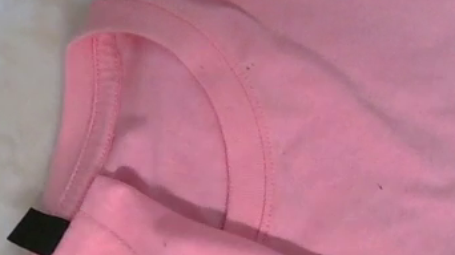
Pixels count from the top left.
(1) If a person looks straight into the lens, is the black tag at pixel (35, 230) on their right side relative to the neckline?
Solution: Yes.
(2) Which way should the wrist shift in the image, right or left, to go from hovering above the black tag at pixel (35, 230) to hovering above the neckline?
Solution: Right.
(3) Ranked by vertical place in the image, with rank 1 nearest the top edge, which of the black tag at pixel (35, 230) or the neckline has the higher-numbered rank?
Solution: The black tag.
